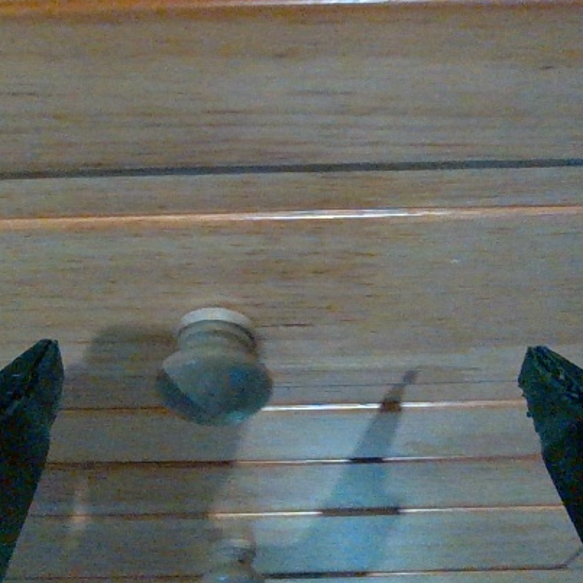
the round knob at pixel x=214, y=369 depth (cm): 12
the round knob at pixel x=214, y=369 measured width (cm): 2
